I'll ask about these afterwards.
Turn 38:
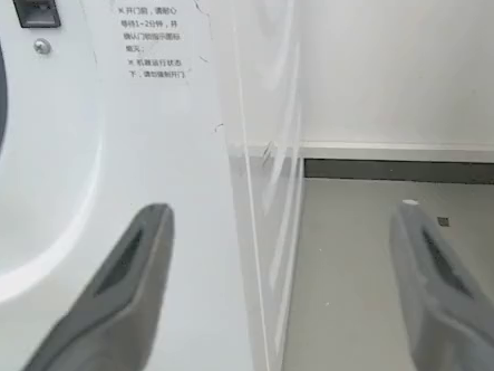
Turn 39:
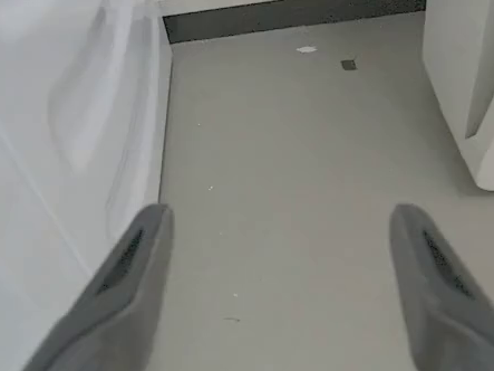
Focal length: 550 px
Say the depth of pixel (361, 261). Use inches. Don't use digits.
nineteen inches
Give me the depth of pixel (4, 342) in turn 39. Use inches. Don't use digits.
eleven inches
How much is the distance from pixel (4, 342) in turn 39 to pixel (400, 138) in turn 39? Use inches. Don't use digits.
seventeen inches
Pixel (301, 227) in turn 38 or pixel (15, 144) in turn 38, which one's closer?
pixel (15, 144) in turn 38
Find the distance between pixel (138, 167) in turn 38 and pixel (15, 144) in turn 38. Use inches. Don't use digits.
four inches
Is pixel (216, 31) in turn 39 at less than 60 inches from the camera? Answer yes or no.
yes
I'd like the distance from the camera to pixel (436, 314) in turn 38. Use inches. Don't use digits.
three inches
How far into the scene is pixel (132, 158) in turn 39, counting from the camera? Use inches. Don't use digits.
nineteen inches
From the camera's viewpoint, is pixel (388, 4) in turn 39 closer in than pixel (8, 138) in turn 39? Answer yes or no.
no
